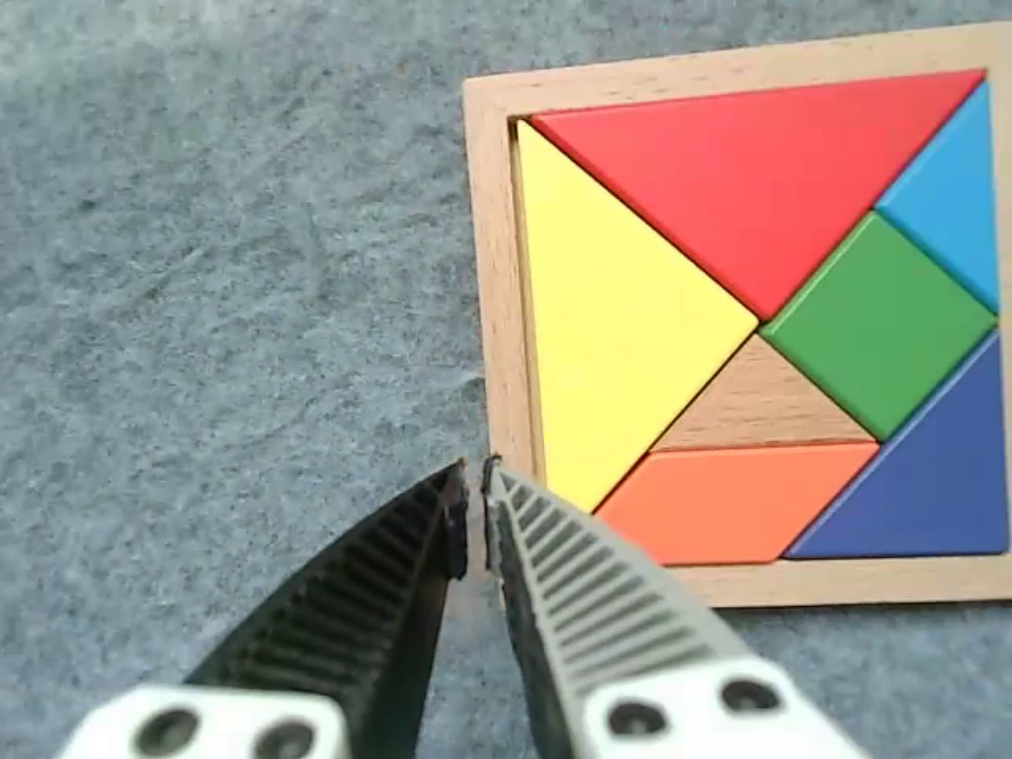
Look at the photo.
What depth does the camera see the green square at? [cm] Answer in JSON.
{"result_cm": 15.1}
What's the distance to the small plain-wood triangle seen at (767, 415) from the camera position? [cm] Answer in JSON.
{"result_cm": 15.3}
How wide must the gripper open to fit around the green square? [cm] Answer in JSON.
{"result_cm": 3.4}
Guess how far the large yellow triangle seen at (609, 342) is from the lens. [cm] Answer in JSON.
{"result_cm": 15.6}
